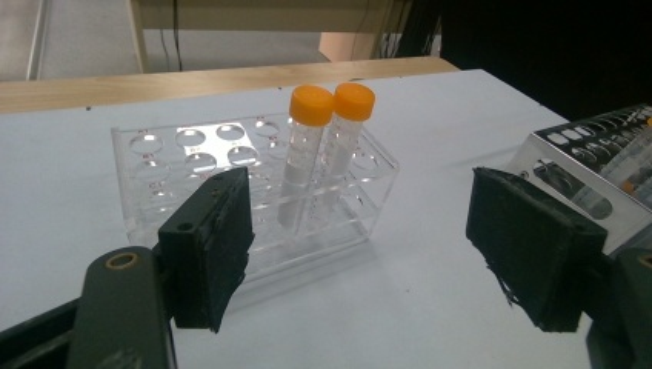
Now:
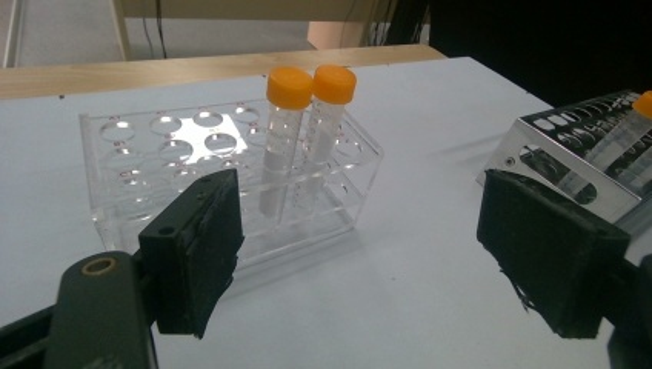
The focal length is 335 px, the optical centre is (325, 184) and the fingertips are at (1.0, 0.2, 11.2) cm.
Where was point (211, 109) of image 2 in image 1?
[233, 123]
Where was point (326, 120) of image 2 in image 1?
[344, 134]
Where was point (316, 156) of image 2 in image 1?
[333, 169]
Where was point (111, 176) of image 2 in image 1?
[140, 187]
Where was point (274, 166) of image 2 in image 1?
[294, 179]
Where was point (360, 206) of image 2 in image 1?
[375, 218]
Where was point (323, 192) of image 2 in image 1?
[339, 205]
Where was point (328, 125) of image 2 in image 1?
[345, 139]
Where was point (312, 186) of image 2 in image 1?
[329, 199]
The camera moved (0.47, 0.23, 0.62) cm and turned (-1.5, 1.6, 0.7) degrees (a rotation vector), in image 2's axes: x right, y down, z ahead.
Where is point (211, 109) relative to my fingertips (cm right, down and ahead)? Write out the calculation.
Match in image 1: (233, 123)
Lens distortion: small
With the camera's turn undone = (233, 123) rotated by (1.5, -1.6, -0.7) degrees = (222, 115)
Disparity in x = 222 − 211 = 11 px
Pixels from centre = 222 − 325 = -103 px
Depth = (focal length × move right − pixels from centre × move ahead) ÷ disparity = (335 × 0.47 − (-103) × 0.62) ÷ 11 = (157.45 − (-63.86)) ÷ 11 = 221.31 ÷ 11 = 20.1 cm
Right of the camera = (x − centre x) × depth ÷ focal length = (211 − 325) × 20.1 ÷ 335 = -6.8 cm
Down from the camera = (y − centre y) × depth ÷ focal length = (109 − 184) × 20.1 ÷ 335 = -4.5 cm
Offset = (right, down, depth) − fingertips = (-6.8, -4.5, 20.1) − (1.0, 0.2, 11.2) = (-7.8, -4.7, 8.9) cm
Is that point where the fingertips would close? no
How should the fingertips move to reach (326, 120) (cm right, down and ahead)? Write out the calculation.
Match in image 1: (344, 134)
Lens distortion: small
With the camera's turn undone = (344, 134) rotated by (1.5, -1.6, -0.7) degrees = (334, 125)
Disparity in x = 334 − 326 = 8 px, too small to triangulate
Estimated depth ≈ 17.2 cm
Right of the camera = (x − centre x) × depth ÷ focal length = (326 − 325) × 17.2 ÷ 335 = 0.1 cm
Down from the camera = (y − centre y) × depth ÷ focal length = (120 − 184) × 17.2 ÷ 335 = -3.3 cm
Offset = (right, down, depth) − fingertips = (0.1, -3.3, 17.2) − (1.0, 0.2, 11.2) = (-0.9, -3.5, 6.0) cm
Is that point where the fingertips would close? no
